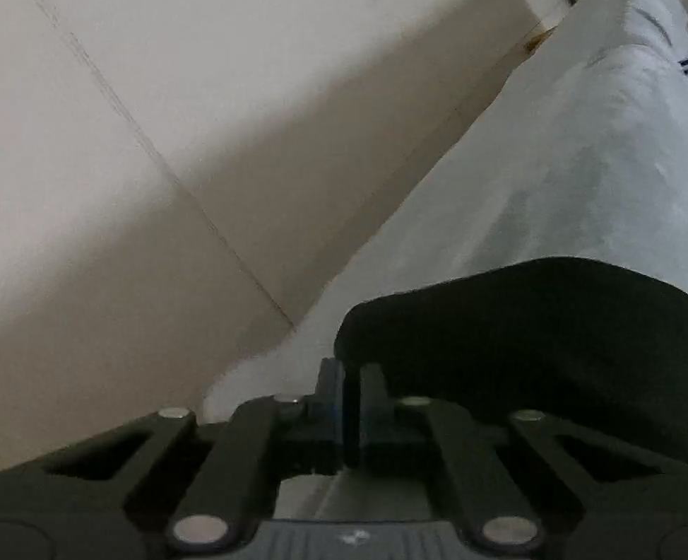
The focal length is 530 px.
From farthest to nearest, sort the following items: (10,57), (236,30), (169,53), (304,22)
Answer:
(304,22), (236,30), (169,53), (10,57)

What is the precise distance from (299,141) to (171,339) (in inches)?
12.63

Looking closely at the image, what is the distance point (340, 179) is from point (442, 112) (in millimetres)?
333

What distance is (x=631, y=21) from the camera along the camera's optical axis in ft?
1.64

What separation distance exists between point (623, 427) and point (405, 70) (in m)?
0.86

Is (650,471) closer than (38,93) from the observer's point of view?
Yes

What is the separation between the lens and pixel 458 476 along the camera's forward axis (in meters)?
0.07

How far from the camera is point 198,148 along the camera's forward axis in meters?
0.58

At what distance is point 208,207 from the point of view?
0.58m

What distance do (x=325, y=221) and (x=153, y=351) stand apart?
288 millimetres

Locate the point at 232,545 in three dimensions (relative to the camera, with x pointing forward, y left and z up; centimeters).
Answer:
(5.9, 1.4, -3.3)

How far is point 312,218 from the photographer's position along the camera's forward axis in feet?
2.20

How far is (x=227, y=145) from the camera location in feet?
2.00

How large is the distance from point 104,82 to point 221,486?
568 mm

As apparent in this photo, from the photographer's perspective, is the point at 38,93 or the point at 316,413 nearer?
the point at 316,413

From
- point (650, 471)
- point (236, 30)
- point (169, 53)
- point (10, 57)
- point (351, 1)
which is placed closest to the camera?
point (650, 471)

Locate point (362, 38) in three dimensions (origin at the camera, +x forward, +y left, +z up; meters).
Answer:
(0.832, -0.030, 0.409)

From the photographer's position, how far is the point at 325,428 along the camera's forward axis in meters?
0.10

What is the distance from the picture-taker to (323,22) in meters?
0.78

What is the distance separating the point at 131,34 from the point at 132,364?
384mm

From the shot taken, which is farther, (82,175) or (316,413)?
(82,175)

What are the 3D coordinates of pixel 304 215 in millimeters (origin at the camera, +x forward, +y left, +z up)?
(665, 51, 82)

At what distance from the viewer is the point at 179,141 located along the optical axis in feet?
1.86
